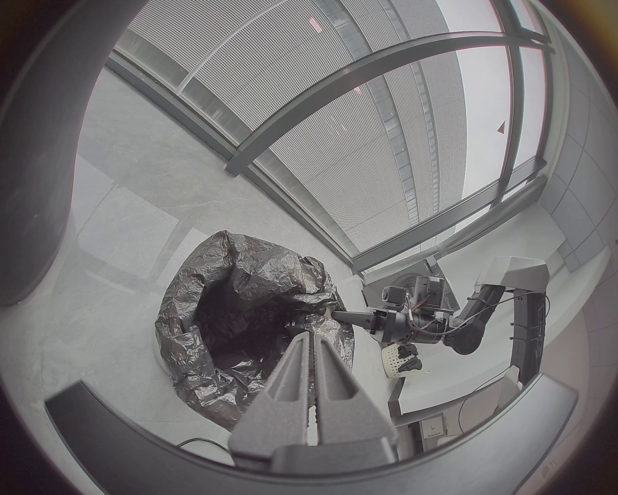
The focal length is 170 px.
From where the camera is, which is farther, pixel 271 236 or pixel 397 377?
pixel 397 377

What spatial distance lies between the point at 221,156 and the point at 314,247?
27.47 inches

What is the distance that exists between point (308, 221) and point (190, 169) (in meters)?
0.682

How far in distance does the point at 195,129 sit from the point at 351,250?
1390 mm

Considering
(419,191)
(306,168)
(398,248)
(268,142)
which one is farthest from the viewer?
(398,248)

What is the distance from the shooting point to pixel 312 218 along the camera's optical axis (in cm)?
106.3

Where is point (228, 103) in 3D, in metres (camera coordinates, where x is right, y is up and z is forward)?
(-0.328, 0.576, 0.489)

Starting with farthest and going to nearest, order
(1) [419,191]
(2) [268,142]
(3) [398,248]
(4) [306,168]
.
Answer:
(3) [398,248]
(1) [419,191]
(4) [306,168]
(2) [268,142]

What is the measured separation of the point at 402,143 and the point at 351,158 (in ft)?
1.003

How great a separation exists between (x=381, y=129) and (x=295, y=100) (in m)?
0.433

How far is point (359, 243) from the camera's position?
1.410 meters

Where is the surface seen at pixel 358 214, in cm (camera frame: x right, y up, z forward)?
(33.5, 23.7, 112.5)

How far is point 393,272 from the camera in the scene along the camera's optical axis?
5.161 feet

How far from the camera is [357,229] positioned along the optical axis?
1.263 metres

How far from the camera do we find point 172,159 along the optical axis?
1.255 feet

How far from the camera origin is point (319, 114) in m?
0.591

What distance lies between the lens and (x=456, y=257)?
4.225 feet

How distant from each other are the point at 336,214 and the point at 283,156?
527mm

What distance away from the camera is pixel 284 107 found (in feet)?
1.733

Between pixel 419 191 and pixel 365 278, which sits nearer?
pixel 419 191

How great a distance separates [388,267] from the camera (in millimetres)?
1637

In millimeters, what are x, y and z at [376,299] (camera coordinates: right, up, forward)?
(641, -496, 1516)

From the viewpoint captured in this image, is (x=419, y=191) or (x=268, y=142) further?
(x=419, y=191)
